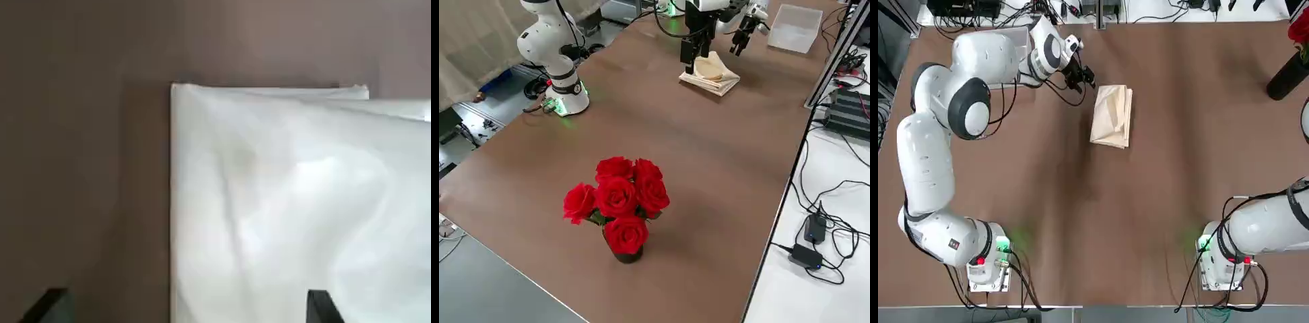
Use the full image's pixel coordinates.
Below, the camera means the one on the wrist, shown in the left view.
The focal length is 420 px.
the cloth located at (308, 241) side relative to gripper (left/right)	Right.
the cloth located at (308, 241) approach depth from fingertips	0.064 m.
